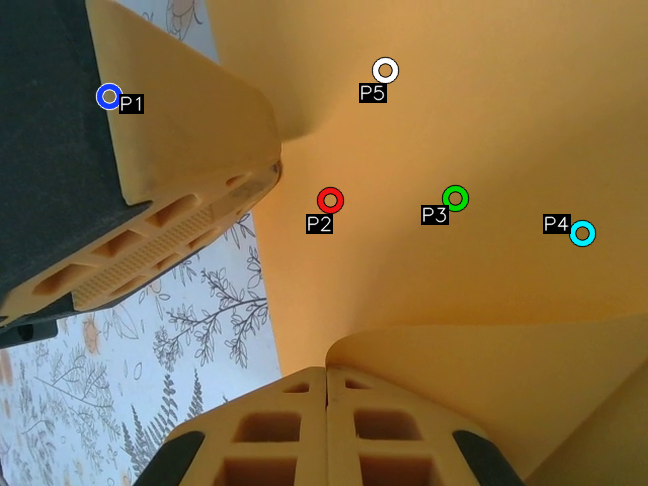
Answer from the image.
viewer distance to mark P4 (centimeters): 6
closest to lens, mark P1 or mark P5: mark P1
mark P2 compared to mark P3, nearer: mark P3
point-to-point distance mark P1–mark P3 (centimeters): 6
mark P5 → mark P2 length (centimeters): 3
